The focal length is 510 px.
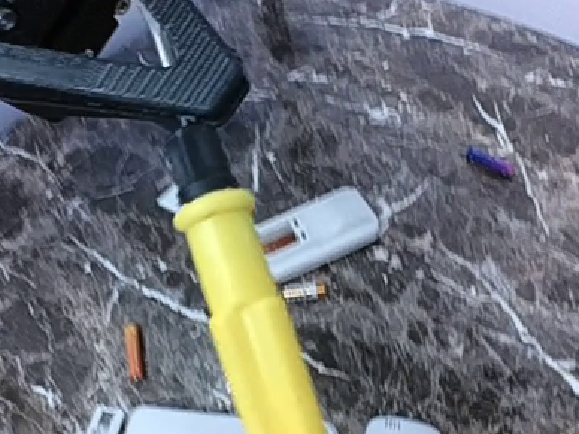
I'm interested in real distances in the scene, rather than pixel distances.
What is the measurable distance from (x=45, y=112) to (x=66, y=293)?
0.959 feet

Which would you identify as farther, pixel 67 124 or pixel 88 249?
pixel 67 124

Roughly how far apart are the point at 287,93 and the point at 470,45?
0.705ft

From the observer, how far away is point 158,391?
325 mm

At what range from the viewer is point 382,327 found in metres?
0.332

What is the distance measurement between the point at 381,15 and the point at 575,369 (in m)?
0.469

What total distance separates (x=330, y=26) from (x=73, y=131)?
1.089 feet

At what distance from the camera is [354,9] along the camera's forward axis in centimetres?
61.6

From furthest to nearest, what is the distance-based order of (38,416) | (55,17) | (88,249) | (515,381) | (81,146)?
1. (81,146)
2. (88,249)
3. (38,416)
4. (515,381)
5. (55,17)

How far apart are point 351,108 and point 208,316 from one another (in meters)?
0.247

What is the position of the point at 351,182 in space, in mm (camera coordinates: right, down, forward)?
(51, -28, 422)

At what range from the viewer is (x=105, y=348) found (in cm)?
35.4

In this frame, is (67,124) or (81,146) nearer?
(81,146)

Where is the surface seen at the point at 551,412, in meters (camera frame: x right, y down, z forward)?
(0.164, 0.117, 0.272)

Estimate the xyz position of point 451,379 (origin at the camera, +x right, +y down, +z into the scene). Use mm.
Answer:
(103, 100, 299)

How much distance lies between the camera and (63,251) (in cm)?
42.7

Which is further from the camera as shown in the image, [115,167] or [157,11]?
[115,167]

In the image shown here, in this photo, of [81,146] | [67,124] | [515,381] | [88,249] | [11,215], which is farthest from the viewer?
[67,124]

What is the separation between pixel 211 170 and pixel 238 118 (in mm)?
401

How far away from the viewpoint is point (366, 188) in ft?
1.357

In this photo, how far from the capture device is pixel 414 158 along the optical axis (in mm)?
427

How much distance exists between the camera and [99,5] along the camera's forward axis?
139 millimetres

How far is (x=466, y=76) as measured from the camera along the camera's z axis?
1.613 feet
